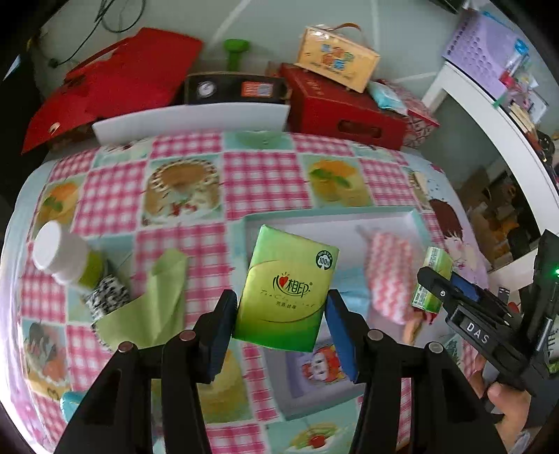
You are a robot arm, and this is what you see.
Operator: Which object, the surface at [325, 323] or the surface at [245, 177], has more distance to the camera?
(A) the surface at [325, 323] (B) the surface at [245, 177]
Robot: (B)
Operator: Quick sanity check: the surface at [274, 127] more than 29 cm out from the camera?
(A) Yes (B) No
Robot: (A)
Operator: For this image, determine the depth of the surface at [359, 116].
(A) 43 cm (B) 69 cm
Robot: (A)
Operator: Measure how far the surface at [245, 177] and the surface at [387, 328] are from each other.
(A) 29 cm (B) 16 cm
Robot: (A)
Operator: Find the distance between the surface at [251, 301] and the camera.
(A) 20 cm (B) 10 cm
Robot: (B)
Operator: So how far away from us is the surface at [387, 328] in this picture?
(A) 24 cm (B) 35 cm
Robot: (A)
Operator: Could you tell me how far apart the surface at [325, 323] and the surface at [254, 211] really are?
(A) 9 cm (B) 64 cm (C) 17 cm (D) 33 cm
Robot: (C)
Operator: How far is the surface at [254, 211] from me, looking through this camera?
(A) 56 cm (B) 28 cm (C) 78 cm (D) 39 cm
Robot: (B)
